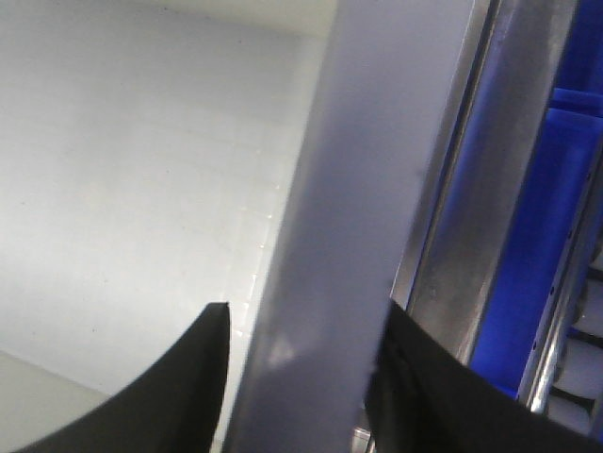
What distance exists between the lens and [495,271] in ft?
0.81

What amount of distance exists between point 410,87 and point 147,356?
0.27 meters

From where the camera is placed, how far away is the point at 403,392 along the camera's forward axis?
0.265 ft

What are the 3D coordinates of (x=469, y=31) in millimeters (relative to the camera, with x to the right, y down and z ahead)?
(81, -87, 228)

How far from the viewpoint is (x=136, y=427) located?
2.57 inches

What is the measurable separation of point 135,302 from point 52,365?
7.5cm

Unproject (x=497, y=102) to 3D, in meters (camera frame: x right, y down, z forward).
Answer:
(0.095, -0.053, 0.229)

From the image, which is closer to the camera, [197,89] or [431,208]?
[431,208]

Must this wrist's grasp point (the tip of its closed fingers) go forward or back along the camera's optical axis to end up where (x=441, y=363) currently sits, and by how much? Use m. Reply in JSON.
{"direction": "back", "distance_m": 0.036}

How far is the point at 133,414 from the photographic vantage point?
6.9 centimetres

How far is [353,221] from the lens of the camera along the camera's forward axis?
6.7 centimetres

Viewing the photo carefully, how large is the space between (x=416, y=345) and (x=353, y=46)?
5.6cm

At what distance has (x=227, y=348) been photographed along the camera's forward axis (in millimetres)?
117

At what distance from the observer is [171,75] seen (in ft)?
0.95

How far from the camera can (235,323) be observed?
279mm

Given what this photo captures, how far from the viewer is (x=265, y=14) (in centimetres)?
24.9

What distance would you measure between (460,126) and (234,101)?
130 millimetres

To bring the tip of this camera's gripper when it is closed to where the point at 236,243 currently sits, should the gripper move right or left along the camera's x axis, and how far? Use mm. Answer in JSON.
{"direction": "left", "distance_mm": 39}

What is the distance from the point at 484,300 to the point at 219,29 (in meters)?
0.21

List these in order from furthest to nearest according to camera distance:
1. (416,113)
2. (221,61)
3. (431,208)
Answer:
1. (221,61)
2. (431,208)
3. (416,113)

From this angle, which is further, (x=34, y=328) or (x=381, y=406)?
(x=34, y=328)

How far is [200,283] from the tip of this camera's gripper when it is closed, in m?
0.18

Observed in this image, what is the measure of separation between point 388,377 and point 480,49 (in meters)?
0.19

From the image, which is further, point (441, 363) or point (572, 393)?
point (572, 393)

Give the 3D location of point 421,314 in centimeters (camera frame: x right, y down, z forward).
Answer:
(6.5, 5.6, 25.5)

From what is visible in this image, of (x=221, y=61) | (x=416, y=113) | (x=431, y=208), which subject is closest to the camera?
(x=416, y=113)

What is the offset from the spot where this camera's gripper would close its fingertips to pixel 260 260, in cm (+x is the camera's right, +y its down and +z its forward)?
(-2.4, -0.1, 15.5)
